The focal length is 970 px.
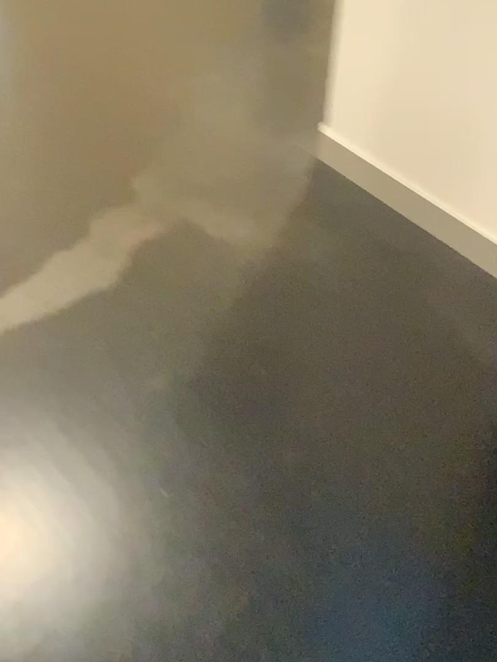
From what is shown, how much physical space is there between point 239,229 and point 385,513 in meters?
0.81

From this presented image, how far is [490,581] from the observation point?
156cm

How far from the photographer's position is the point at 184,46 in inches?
113

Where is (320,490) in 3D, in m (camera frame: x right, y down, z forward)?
(0.12, 0.27, 1.67)

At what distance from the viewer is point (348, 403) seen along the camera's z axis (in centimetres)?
182

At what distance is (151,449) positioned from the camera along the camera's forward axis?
172 cm

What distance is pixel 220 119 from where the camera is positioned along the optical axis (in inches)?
101

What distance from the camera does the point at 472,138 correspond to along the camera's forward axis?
2.00 metres

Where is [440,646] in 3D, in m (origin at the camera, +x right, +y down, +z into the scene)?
(0.28, 0.45, 1.47)

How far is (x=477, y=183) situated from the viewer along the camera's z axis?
205 cm

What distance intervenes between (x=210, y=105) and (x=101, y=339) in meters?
0.96

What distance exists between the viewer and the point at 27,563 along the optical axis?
1.54 meters

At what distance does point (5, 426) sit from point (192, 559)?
432mm

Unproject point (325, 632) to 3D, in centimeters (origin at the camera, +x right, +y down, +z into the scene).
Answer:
(11, 44, 148)

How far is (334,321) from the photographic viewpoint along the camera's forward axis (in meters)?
1.99
